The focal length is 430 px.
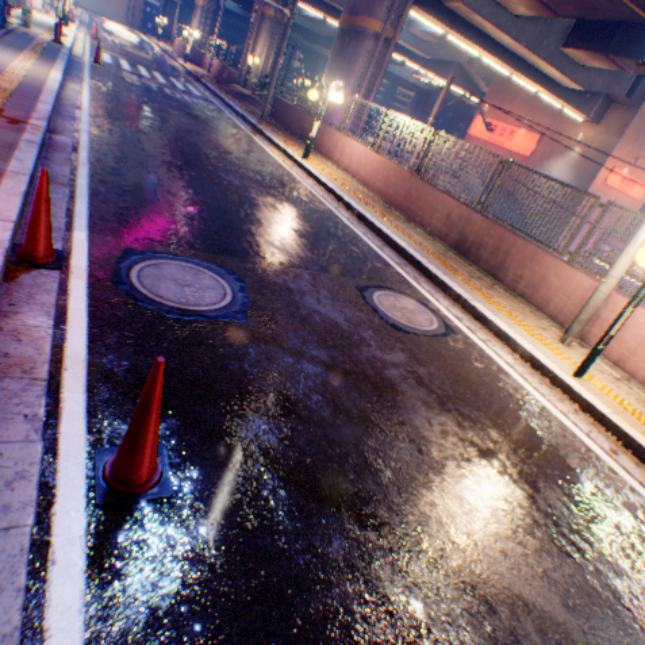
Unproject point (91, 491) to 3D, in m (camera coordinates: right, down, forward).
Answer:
(-1.26, 0.92, 2.41)

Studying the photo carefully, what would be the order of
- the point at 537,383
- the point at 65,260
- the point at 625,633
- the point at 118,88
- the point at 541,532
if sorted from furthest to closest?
the point at 118,88 → the point at 537,383 → the point at 65,260 → the point at 541,532 → the point at 625,633

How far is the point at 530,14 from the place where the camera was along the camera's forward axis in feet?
57.5

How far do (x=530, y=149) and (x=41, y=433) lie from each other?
1327 inches

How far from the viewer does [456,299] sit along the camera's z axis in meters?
7.48

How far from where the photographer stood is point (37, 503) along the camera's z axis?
2.25 m

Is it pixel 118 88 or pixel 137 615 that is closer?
pixel 137 615

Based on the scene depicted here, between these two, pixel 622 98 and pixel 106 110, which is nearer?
pixel 106 110

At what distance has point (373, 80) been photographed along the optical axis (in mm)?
18264

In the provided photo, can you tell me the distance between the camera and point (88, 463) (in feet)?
8.37

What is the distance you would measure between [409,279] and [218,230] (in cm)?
345

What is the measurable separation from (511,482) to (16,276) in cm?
464

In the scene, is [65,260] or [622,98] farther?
[622,98]

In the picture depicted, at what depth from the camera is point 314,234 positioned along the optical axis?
8.00 meters

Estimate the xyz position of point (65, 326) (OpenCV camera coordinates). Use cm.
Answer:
(-201, 3, 346)

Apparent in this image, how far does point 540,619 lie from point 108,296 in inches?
163

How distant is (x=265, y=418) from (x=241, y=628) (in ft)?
4.82

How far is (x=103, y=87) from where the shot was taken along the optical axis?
42.2ft

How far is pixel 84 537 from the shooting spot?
2.20m

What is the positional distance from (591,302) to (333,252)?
4.25 meters

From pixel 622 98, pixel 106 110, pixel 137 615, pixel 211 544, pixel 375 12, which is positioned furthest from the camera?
pixel 622 98

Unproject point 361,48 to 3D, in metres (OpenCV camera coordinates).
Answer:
(1.63, -11.27, 17.50)

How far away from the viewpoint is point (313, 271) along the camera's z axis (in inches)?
252
